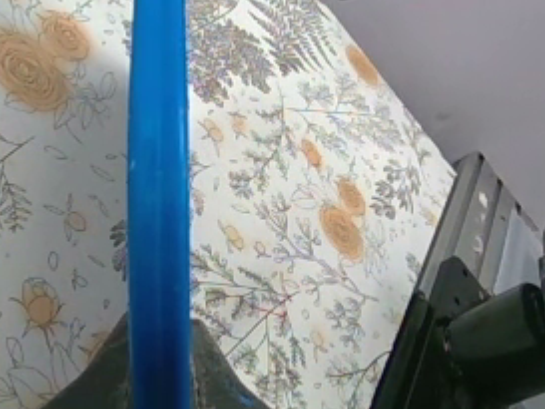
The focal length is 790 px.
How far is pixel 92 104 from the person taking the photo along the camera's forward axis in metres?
0.364

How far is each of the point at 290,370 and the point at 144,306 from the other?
0.299 m

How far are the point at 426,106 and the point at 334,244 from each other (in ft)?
1.003

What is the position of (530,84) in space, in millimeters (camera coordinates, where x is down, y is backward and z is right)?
(-101, -702, 217)

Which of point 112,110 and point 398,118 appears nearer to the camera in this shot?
point 112,110

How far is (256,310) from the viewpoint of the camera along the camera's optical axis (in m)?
0.378

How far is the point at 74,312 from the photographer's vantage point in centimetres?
29.1

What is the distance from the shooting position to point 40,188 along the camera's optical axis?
12.22 inches

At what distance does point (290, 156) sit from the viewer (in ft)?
1.590

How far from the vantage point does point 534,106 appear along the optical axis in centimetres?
70.8

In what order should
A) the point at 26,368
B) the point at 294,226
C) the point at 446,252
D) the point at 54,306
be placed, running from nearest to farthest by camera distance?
the point at 26,368 < the point at 54,306 < the point at 294,226 < the point at 446,252

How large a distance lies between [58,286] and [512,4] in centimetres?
51.4

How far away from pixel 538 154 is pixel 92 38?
0.468 meters

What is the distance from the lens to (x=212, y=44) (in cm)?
48.3

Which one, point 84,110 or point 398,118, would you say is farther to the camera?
point 398,118

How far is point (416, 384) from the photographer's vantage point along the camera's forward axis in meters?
0.442

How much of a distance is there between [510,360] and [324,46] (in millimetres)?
278

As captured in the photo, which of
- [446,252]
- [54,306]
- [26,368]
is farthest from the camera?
[446,252]

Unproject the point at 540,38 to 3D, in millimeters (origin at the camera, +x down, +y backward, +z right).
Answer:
(-136, -683, 219)

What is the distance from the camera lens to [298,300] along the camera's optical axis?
41.1 cm

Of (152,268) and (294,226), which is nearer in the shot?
(152,268)

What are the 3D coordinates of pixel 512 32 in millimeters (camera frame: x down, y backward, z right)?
(-142, -688, 197)

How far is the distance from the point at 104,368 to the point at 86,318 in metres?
0.186
